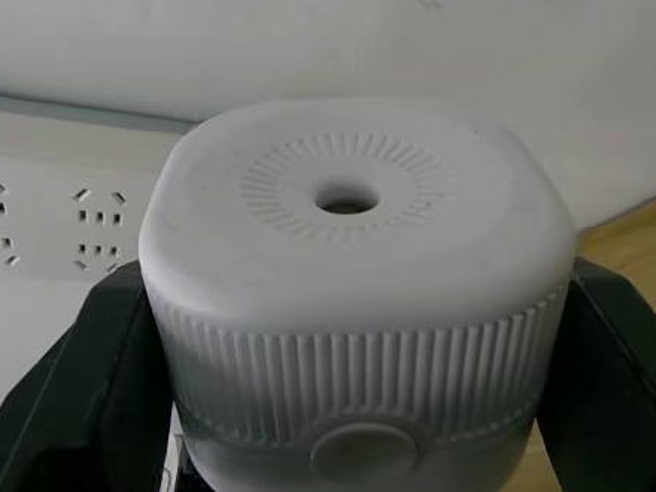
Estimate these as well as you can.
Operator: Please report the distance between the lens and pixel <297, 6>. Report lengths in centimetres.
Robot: Somewhere near 17.0cm.
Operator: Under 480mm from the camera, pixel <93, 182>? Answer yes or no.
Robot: yes
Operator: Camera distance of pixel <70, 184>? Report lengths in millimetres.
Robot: The depth is 196mm.
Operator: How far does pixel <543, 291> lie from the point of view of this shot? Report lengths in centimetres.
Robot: About 6.9cm from the camera.
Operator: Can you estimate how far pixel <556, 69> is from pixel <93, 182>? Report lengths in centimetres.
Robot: Around 16.5cm, point to point.
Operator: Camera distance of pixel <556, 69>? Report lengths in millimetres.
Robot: 201mm, roughly.
